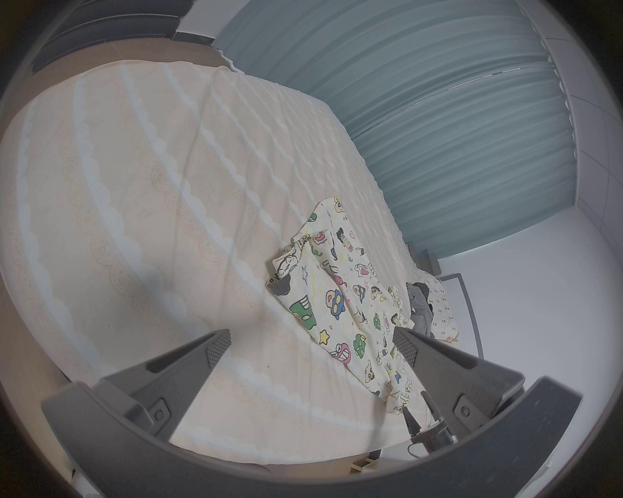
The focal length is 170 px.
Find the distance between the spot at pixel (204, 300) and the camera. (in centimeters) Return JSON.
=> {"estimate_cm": 13.2}
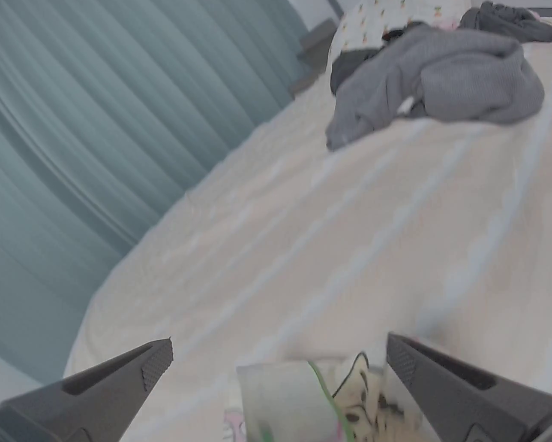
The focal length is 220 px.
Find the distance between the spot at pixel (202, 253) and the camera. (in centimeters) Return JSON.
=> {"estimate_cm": 39.7}
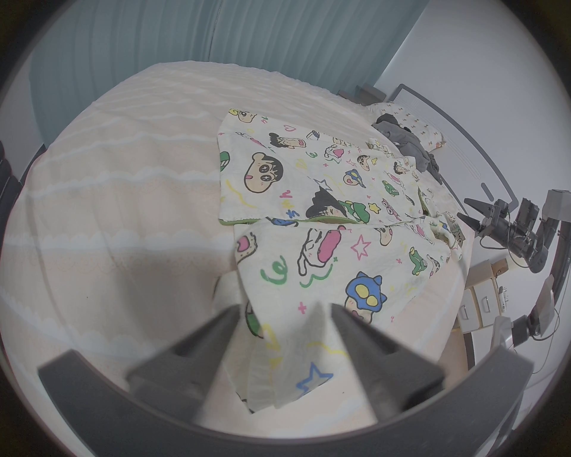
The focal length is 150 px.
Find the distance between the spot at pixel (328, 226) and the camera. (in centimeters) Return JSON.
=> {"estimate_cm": 13.1}
